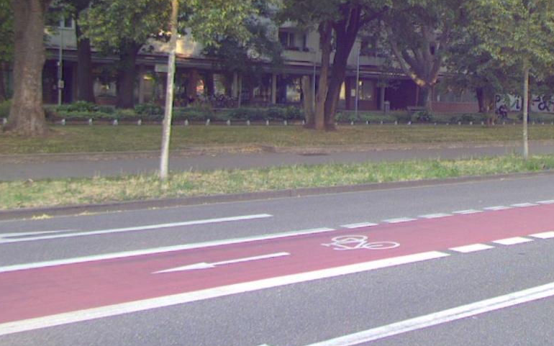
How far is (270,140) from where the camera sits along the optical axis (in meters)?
20.0

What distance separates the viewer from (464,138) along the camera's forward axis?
23634 millimetres

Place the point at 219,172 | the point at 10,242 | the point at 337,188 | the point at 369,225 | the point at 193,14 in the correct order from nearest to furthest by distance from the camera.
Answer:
the point at 10,242
the point at 369,225
the point at 193,14
the point at 337,188
the point at 219,172

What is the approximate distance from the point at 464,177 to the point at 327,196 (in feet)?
13.3

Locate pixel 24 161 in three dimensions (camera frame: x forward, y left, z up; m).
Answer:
(15.56, 5.15, 0.26)

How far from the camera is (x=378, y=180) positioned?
44.6 feet

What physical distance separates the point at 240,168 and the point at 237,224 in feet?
19.0

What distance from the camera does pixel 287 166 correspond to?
1555 centimetres

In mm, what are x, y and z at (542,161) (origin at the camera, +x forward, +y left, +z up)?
(17498, -6716, 257)

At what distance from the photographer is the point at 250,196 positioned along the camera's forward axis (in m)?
12.0

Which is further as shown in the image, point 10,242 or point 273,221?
point 273,221

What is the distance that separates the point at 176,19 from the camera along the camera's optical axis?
12.6m

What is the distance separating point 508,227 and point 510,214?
3.94 feet

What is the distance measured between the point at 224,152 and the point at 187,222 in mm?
8634

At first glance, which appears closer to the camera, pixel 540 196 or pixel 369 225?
pixel 369 225

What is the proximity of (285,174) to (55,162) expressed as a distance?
15.8ft

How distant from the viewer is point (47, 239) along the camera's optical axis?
8404 millimetres

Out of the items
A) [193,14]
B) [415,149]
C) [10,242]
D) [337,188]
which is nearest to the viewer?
[10,242]

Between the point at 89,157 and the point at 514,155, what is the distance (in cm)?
1068

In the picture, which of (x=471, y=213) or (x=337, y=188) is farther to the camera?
(x=337, y=188)

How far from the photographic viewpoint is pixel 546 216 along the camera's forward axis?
954 cm

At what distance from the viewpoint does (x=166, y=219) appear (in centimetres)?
979

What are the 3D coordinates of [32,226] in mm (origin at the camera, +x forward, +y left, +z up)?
(9359, 2977, -613)
